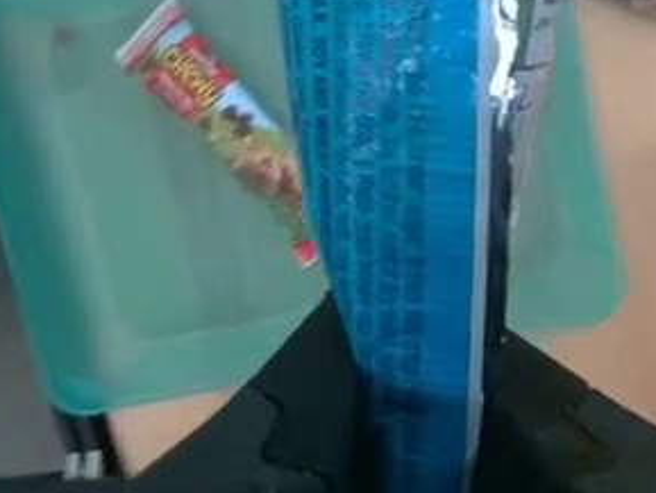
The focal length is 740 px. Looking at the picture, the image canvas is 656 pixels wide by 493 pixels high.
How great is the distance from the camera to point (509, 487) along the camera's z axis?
0.247 feet

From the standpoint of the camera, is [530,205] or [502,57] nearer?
[502,57]

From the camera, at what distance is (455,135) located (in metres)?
0.065

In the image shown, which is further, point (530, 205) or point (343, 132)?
point (530, 205)

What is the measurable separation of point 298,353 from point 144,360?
1.069 ft

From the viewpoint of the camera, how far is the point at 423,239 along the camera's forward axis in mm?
70

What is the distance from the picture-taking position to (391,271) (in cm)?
7.3

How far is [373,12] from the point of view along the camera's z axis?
65 mm

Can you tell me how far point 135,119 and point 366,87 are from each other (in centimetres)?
32.1

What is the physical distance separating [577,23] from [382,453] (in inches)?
11.73

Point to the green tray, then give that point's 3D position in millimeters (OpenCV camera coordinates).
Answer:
[66,128], at (-135, -61, 375)

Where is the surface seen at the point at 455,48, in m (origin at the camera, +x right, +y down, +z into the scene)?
(0.011, -0.017, 0.063)

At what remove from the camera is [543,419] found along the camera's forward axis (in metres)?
0.068

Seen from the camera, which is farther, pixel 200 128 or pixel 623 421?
pixel 200 128

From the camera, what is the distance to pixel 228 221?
0.372 m

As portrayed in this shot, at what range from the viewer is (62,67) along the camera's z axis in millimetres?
367

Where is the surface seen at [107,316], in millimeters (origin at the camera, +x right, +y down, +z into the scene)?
(-116, 36, 389)

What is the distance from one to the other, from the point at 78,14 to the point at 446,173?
34.1 cm

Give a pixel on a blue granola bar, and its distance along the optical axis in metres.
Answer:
(384, 128), 0.068 metres
